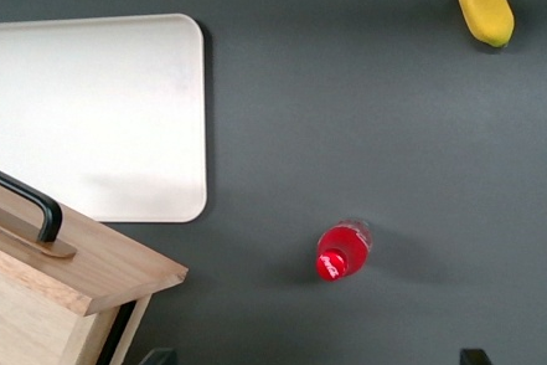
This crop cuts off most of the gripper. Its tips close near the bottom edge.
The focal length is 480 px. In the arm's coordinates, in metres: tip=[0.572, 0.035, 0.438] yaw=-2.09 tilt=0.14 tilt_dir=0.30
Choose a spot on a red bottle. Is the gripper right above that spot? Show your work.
Red bottle: pixel (341, 252)
Where the gripper would land: (376, 224)
Offset right in the image ≈ -0.024 m
Offset up in the image ≈ -0.009 m
Image right, in the arm's axes = (cos(yaw), sin(yaw)) = (cos(-2.09), sin(-2.09)) = (-0.496, -0.868)
Image up, in the arm's axes = (-sin(yaw), cos(yaw)) = (0.868, -0.496)
Move = offset right × image right + offset up × image up = -0.024 × (-0.496, -0.868) + (-0.009) × (0.868, -0.496) = (0.004, 0.025) m
Target = tip + move = (0.572, 0.035) + (0.004, 0.025) = (0.576, 0.060) m
Length of the move = √(0.004² + 0.025²) = 0.025 m
Lined up (within 0.02 m)? 0.025 ≥ 0.02, so no
